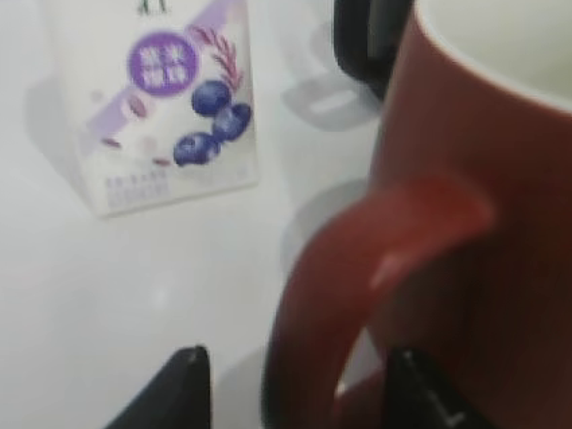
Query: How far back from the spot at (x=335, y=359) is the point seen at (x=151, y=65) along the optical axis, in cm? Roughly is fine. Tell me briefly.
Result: My estimate is 8 centimeters.
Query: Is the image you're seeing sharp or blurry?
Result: Blurry, especially up close.
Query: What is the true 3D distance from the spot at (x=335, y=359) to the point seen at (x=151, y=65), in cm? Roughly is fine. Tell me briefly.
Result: It's about 11 centimeters.
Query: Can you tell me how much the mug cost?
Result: No, a photo can't show its price.
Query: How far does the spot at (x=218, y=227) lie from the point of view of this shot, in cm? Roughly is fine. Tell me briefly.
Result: Around 20 centimeters.
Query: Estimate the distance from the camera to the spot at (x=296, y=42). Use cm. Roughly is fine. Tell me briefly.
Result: Around 30 centimeters.
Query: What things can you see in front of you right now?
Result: I can see a red mug, a small white and purple carton with blueberries pictured on it, a black object partly behind the mug, and my dark gripper fingers, over a pale surface.
